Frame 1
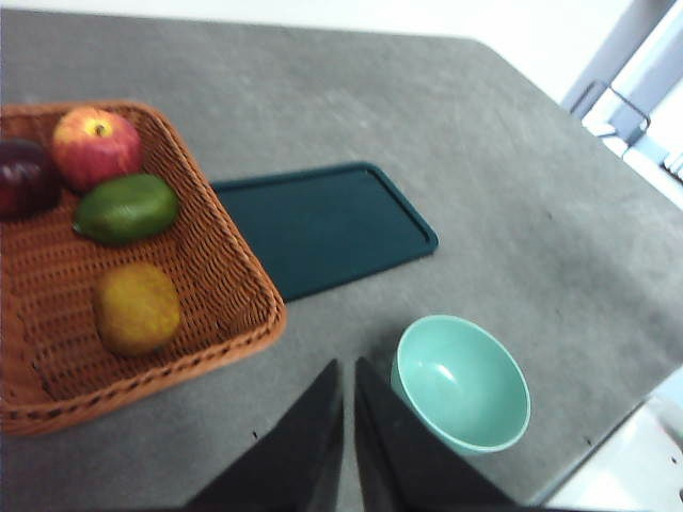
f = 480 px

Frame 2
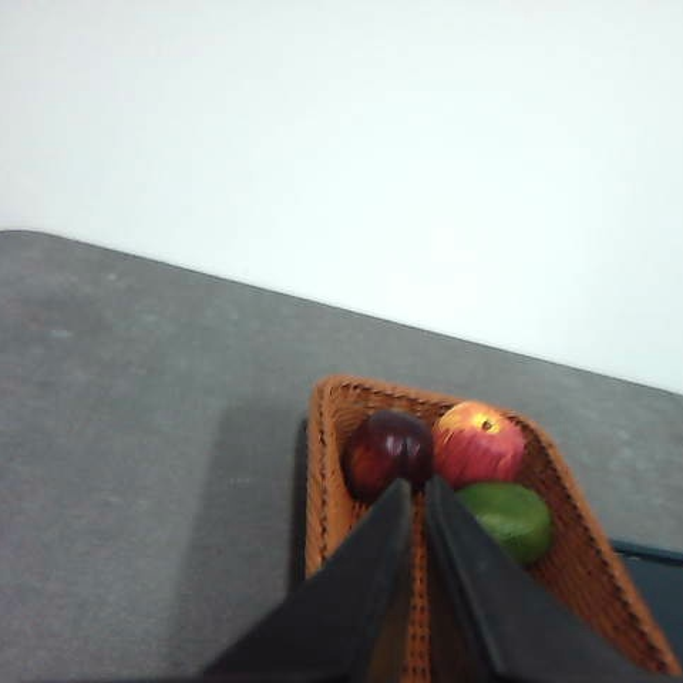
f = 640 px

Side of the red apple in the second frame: right.
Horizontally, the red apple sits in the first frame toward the left.
